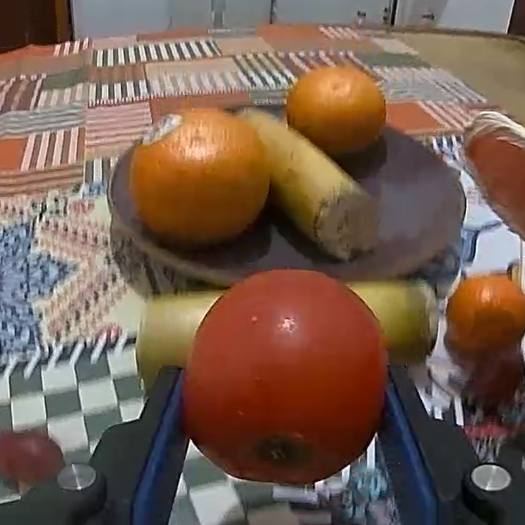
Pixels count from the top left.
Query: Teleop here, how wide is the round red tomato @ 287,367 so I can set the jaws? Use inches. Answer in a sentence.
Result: The physical width of the round red tomato @ 287,367 comes out to 1.6 inches.
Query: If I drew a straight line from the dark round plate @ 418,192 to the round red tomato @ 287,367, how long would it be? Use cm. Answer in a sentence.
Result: The direct distance between the dark round plate @ 418,192 and the round red tomato @ 287,367 works out to 22.0 centimetres.
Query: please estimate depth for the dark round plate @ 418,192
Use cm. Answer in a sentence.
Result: In this image, the depth of the dark round plate @ 418,192 is roughly 29.5 centimetres.
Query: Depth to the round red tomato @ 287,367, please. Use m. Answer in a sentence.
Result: Seen from the camera, the round red tomato @ 287,367 lies at a depth of 0.096 metres.
